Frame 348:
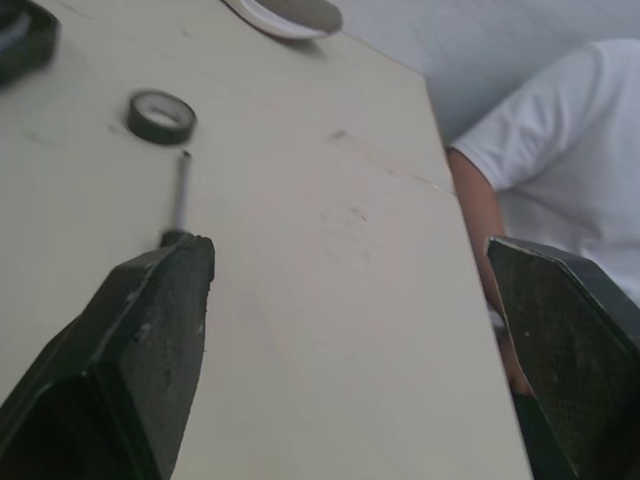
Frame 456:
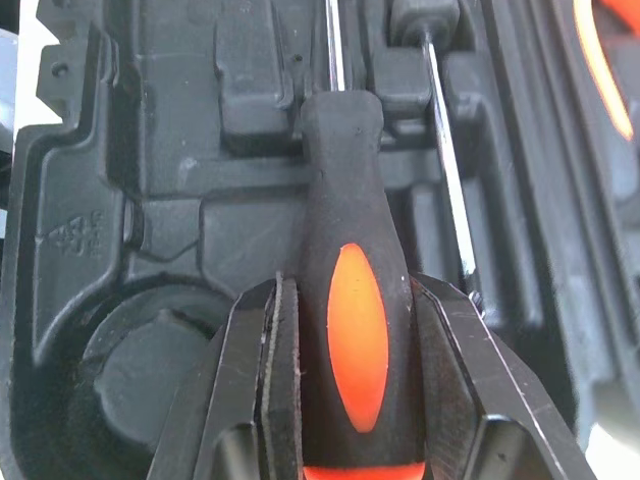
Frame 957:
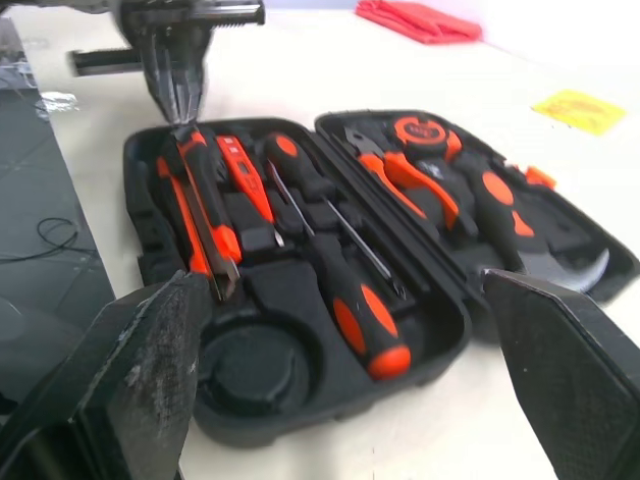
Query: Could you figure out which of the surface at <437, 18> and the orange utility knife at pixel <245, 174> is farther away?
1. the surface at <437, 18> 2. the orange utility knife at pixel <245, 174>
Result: 1. the surface at <437, 18>
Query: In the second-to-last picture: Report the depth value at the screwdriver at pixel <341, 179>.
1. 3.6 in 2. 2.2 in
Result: 1. 3.6 in
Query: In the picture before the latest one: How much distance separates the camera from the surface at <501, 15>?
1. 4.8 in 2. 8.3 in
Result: 1. 4.8 in
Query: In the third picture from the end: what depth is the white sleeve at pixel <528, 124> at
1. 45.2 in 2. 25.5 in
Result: 2. 25.5 in
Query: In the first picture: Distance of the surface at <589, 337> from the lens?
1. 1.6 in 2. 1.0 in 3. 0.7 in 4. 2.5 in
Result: 4. 2.5 in
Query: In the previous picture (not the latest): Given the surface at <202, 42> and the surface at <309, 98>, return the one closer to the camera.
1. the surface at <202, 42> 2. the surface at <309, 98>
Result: 2. the surface at <309, 98>
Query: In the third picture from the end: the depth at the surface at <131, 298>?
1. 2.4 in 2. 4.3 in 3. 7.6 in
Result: 1. 2.4 in
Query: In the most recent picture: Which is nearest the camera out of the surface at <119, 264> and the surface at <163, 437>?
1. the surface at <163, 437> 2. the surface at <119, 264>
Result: 1. the surface at <163, 437>
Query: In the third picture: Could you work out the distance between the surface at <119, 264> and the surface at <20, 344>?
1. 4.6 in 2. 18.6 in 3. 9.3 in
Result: 3. 9.3 in
